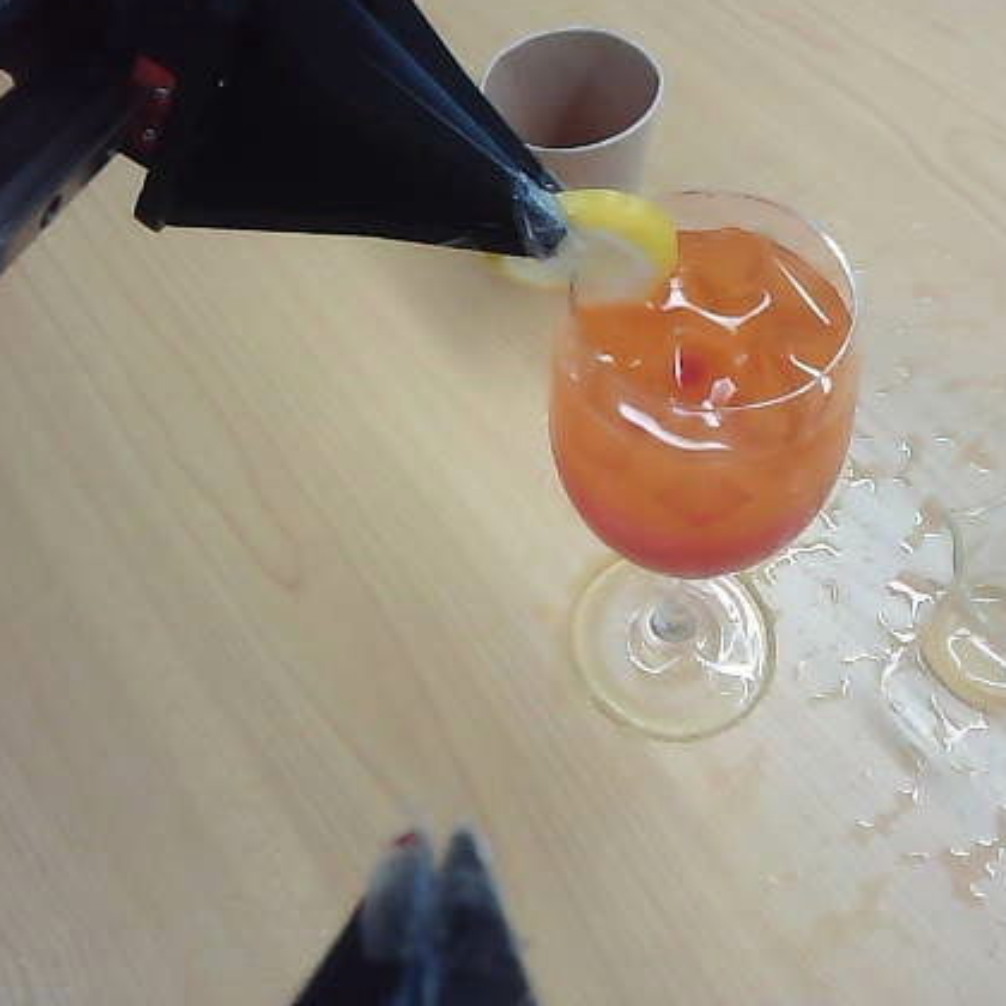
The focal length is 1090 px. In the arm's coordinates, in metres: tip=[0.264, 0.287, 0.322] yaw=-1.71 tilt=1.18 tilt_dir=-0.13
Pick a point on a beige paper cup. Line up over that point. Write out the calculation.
Beige paper cup: at (580, 89)
Spot straight below the gripper: below the picture
Offset right in the picture ≈ 0.011 m
Offset up in the picture ≈ 0.378 m
Picture right, in the arm's axes = (cos(yaw), sin(yaw)) = (cos(-1.71), sin(-1.71)) = (-0.139, -0.990)
Picture up, in the arm's axes = (-sin(yaw), cos(yaw)) = (0.990, -0.139)
Move = offset right × picture right + offset up × picture up = 0.011 × (-0.139, -0.990) + 0.378 × (0.990, -0.139) = (0.373, -0.063) m
Goal = tip + move = (0.264, 0.287) + (0.373, -0.063) = (0.637, 0.224) m
Distance to move = √(0.373² + (-0.063)²) = 0.378 m
Lined up to begin with (within 0.02 m)? 0.378 ≥ 0.02, so no
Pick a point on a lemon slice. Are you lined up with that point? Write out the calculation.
Lemon slice: at (616, 250)
Spot straight below the gripper: below the picture
Offset right in the picture ≈ 0.020 m
Offset up in the picture ≈ 0.148 m
Picture right, in the arm's axes = (cos(yaw), sin(yaw)) = (cos(-1.71), sin(-1.71)) = (-0.139, -0.990)
Picture up, in the arm's axes = (-sin(yaw), cos(yaw)) = (0.990, -0.139)
Move = offset right × picture right + offset up × picture up = 0.020 × (-0.139, -0.990) + 0.148 × (0.990, -0.139) = (0.144, -0.040) m
Goal = tip + move = (0.264, 0.287) + (0.144, -0.040) = (0.408, 0.247) m
Distance to move = √(0.144² + (-0.040)²) = 0.149 m
Lined up (within 0.02 m)? 0.149 ≥ 0.02, so no
